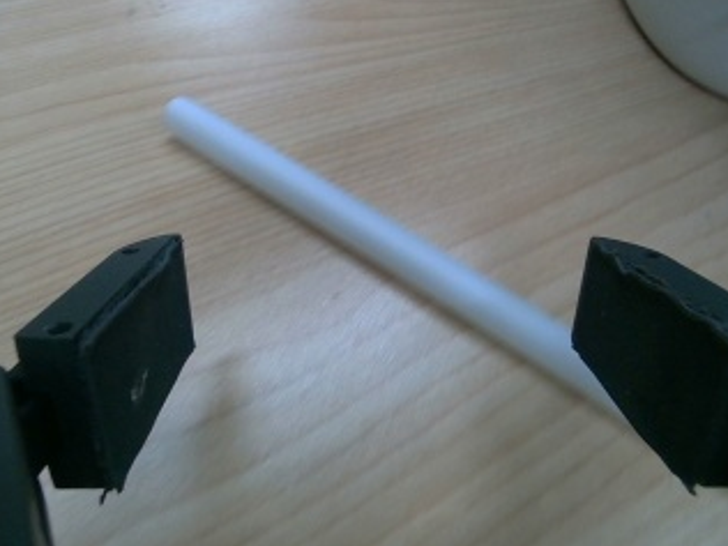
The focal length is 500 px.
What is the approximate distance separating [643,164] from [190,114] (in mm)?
145

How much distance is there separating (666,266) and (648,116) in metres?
0.11

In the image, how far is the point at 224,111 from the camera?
0.16 metres

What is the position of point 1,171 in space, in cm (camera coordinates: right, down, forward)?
(-10.7, -3.0, 14.4)

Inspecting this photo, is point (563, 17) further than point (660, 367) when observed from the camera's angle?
Yes

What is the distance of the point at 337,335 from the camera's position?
0.13m

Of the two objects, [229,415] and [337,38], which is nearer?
[229,415]

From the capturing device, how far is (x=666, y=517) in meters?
0.12

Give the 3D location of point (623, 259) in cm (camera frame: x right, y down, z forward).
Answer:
(4.6, -0.2, 8.9)

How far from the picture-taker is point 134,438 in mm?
77

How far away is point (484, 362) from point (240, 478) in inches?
2.62

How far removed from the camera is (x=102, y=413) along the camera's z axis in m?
0.07

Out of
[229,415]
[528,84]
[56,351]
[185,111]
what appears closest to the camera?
[56,351]

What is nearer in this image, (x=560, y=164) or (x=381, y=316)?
(x=381, y=316)

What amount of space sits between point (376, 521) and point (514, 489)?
0.03m

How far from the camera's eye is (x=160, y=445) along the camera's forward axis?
11.6cm

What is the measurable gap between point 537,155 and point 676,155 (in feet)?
0.16

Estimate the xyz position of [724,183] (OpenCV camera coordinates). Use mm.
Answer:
(117, -29, 164)

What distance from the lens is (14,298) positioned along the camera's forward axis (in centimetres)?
12.8

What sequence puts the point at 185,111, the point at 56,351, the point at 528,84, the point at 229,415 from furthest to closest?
the point at 528,84, the point at 185,111, the point at 229,415, the point at 56,351

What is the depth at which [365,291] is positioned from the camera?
137 mm

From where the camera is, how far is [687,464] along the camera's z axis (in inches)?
2.92

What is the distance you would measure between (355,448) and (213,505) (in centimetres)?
3.5
